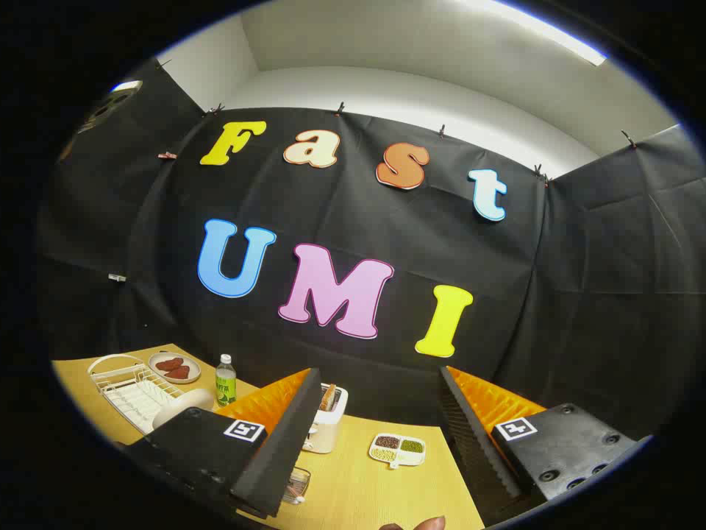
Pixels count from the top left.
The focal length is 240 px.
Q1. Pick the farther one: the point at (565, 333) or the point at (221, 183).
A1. The point at (221, 183)

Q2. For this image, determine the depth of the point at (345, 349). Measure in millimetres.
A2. 774 millimeters

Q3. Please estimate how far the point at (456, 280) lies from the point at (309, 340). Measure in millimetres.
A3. 574 millimeters

